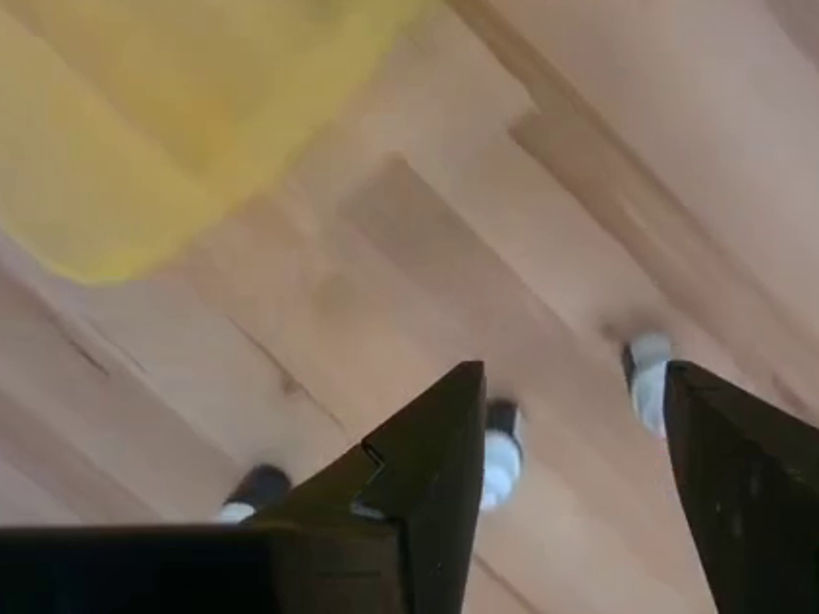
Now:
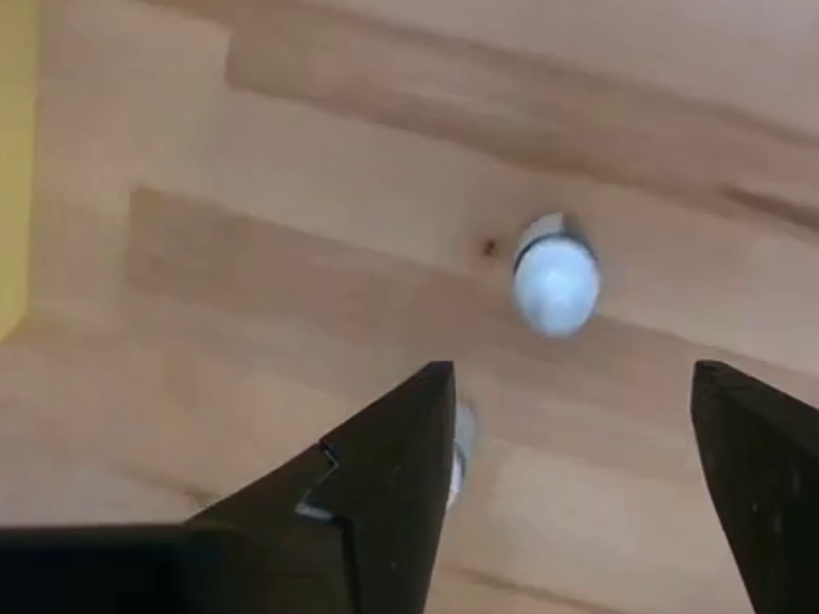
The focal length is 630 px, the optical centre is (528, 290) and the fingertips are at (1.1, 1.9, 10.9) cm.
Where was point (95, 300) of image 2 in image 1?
[314, 212]
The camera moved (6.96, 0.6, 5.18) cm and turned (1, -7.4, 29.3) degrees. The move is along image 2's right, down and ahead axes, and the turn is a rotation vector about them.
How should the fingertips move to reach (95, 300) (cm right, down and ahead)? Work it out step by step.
Same point in image 1: (314, 212)
Lens distortion: small
Without the rotation = (314, 212) rotated by (-1, 7.4, -29.3) degrees = (391, 316)
Disparity in x = 391 − 95 = 296 px
Pixels from centre = 391 − 528 = -137 px
Depth = (focal length × move right − pixels from centre × move ahead) ÷ disparity = (630 × 6.96 − (-137) × 5.18) ÷ 296 = (4384.8 − (-709.66)) ÷ 296 = 5094.46 ÷ 296 = 17.2 cm
Right of the camera ≈ -12.0 cm
Down from the camera ≈ 0.3 cm
Offset = (right, down, depth) − fingertips = (-12.0, 0.3, 17.2) − (1.1, 1.9, 10.9) = (-13.1, -1.6, 6.3) cm
Between the fingers? no
